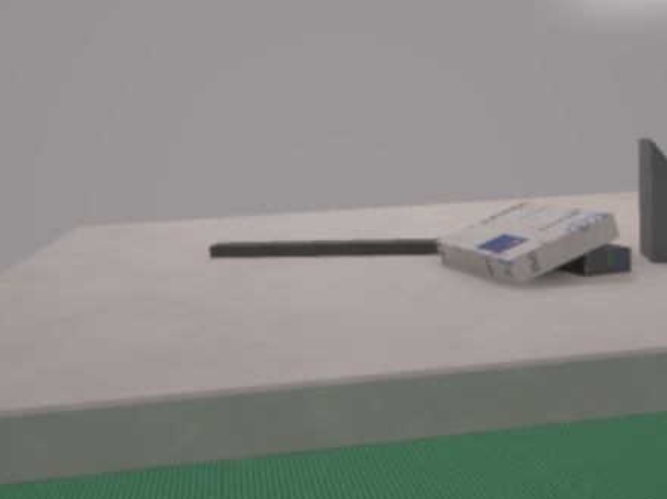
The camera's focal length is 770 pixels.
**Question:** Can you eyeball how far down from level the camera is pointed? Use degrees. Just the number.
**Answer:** 8

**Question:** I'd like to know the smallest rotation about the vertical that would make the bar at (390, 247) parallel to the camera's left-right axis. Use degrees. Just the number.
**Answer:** 13

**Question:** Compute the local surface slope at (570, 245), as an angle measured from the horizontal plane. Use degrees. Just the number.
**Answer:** 90

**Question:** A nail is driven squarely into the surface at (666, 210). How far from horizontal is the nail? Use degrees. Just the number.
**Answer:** 0

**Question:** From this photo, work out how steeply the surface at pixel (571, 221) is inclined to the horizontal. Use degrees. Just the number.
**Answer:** 17

